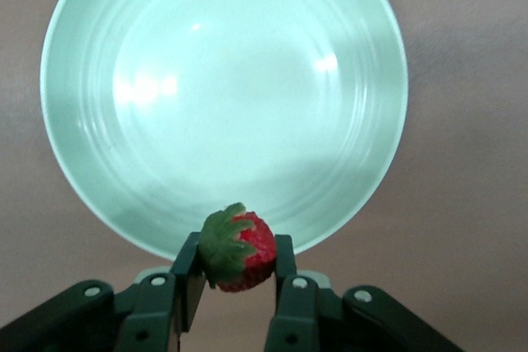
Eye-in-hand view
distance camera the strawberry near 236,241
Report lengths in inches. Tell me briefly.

The camera is separated from the strawberry near 236,241 by 5.3 in.

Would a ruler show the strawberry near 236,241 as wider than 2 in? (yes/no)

no

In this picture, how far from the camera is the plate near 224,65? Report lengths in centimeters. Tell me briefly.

The range from the camera to the plate near 224,65 is 21.6 cm.

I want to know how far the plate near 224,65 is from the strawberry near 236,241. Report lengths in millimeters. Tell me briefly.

The distance from the plate near 224,65 to the strawberry near 236,241 is 114 mm.

